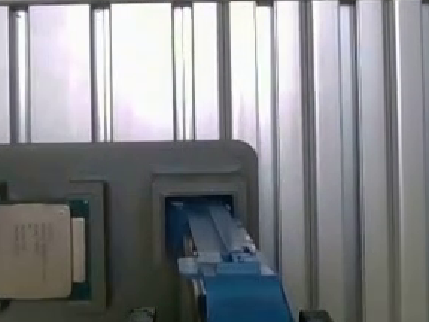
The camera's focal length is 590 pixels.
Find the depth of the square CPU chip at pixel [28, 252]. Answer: Around 25.8 cm
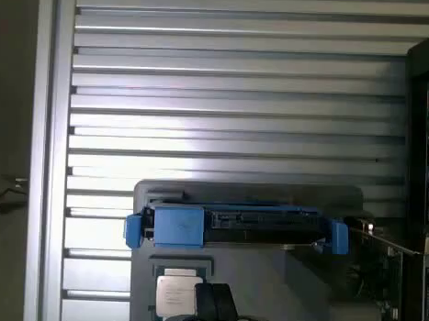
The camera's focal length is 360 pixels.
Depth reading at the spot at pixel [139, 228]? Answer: Around 18.3 cm
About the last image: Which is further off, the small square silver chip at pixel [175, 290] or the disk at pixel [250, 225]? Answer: The small square silver chip
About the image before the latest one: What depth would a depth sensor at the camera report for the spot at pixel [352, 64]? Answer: Around 28.4 cm
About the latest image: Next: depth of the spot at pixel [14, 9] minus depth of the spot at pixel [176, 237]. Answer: Around 94.5 cm
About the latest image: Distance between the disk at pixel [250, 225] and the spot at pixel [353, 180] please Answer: Around 19.8 cm
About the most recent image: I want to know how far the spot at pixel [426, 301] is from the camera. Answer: Around 34.1 cm
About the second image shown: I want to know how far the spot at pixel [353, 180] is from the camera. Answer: Around 35.6 cm
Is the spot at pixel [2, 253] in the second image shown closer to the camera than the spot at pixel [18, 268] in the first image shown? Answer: No
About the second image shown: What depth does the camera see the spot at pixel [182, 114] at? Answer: Around 34.8 cm
